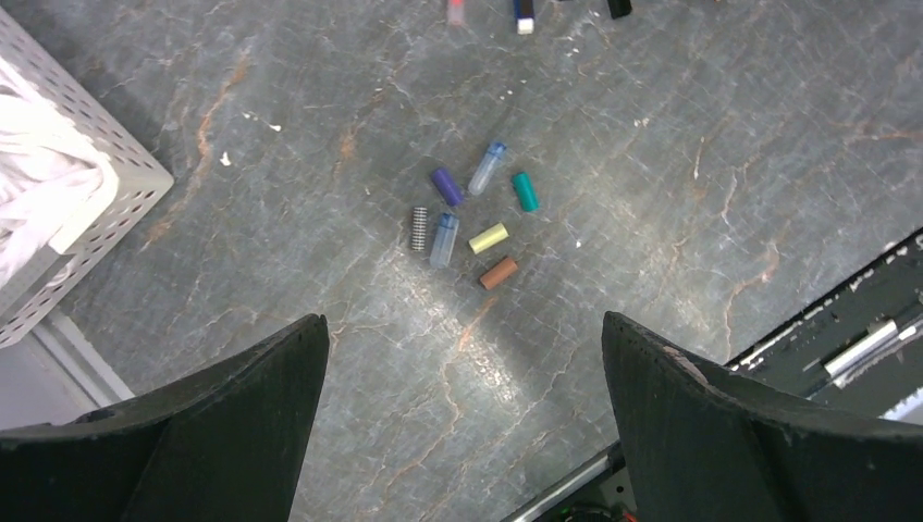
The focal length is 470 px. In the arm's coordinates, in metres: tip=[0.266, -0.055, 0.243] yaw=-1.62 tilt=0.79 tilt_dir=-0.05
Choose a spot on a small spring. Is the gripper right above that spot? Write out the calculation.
Small spring: pixel (418, 227)
Where the gripper would land: (465, 259)
Offset right in the image ~ -0.037 m
Offset up in the image ~ 0.026 m
Image right, in the arm's axes = (cos(yaw), sin(yaw)) = (cos(-1.62), sin(-1.62)) = (-0.049, -0.999)
Image up, in the arm's axes = (-sin(yaw), cos(yaw)) = (0.999, -0.049)
Move = offset right * image right + offset up * image up = -0.037 * (-0.049, -0.999) + 0.026 * (0.999, -0.049) = (0.028, 0.036) m
Goal = tip + move = (0.266, -0.055) + (0.028, 0.036) = (0.294, -0.019) m
Length of the move = sqrt(0.028**2 + 0.036**2) = 0.046 m
Lined up (within 0.02 m)? 0.046 >= 0.02, so no
